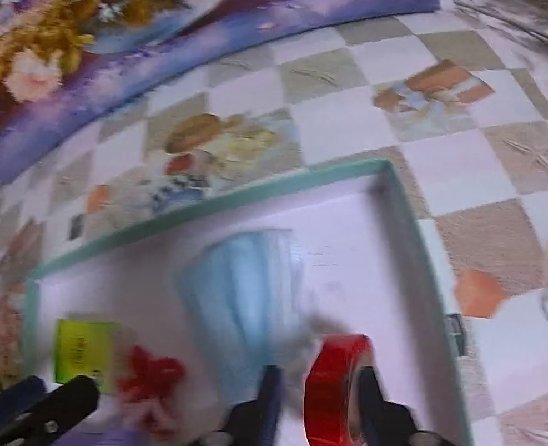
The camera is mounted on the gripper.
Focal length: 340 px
Q1. Ranking the spot at pixel (435, 26) and the spot at pixel (398, 179) by distance from the camera, which comes out farther?
A1. spot at pixel (435, 26)

Q2. How far is the spot at pixel (524, 243) from where the picture was taken, in metres?
A2. 0.170

Q3. I need the actual distance from the spot at pixel (317, 292) to the spot at pixel (524, 243), not the on-screen one. Answer in metres.
A3. 0.134

Q4. is the camera less than 0.09 m away from the spot at pixel (159, 394)
Yes or no?
A4. No.

Q5. Does the spot at pixel (358, 325) fall at a range of less than 0.28 m from the camera? Yes or no?
A5. Yes.

Q6. Compute the norm of the vector from the spot at pixel (159, 394) to the spot at pixel (358, 325). Answer in metres.
A6. 0.123

Q7. Could you estimate how far the spot at pixel (526, 295) is from the camera, in metres?
A7. 0.156

